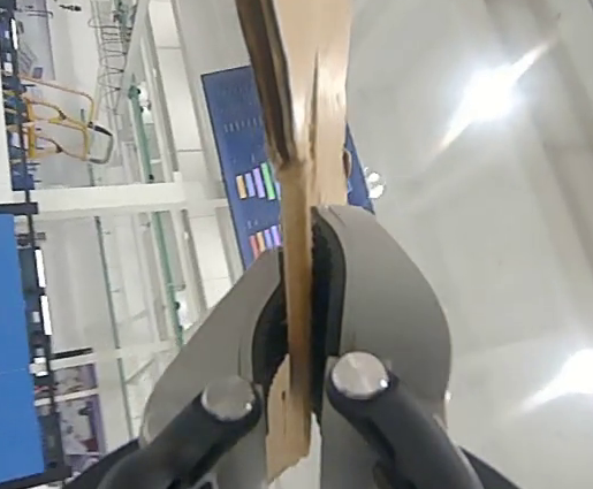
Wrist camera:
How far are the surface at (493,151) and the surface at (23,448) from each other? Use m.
roughly 3.628m
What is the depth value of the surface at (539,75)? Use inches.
The depth is 150.7in.
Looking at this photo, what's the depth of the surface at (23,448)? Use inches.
Its depth is about 111.6in.
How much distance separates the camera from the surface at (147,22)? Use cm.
I'd estimate 481.2cm.
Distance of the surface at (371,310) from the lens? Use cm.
10.0cm from the camera.
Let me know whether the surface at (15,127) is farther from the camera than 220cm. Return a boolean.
True
